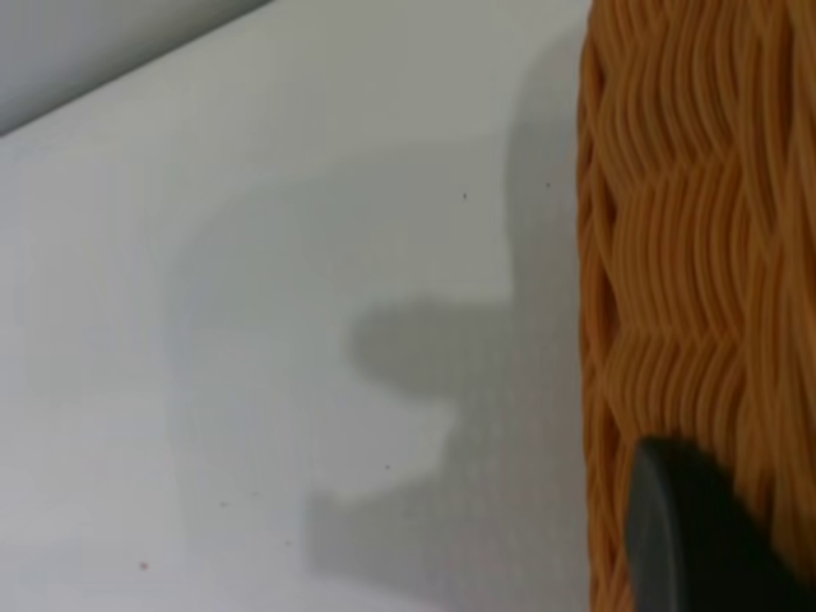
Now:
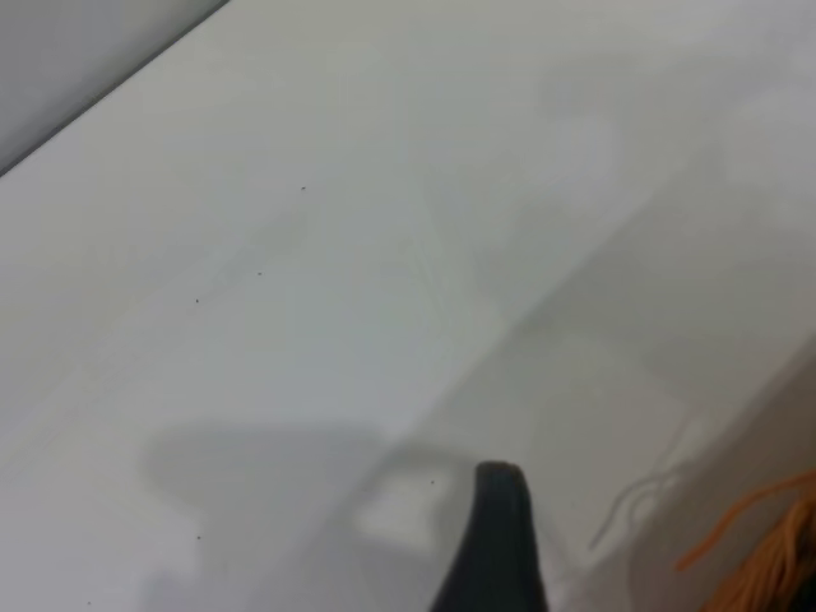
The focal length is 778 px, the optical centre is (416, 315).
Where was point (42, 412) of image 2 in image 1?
[250, 290]
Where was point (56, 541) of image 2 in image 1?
[221, 432]
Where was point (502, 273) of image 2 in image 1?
out of view
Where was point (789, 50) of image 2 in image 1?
out of view
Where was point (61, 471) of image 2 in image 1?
[249, 359]
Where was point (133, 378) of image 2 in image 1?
[350, 284]
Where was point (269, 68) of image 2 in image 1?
out of view
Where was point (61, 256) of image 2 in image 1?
[319, 128]
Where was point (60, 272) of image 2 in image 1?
[313, 145]
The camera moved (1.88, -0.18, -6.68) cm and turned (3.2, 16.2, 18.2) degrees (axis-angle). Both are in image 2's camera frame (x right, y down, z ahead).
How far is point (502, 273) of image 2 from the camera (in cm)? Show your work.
In image 1: out of view, so can't triangulate
Estimated depth ≈ 37.0 cm
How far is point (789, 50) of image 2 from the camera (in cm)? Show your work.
In image 1: out of view, so can't triangulate
Estimated depth ≈ 41.8 cm
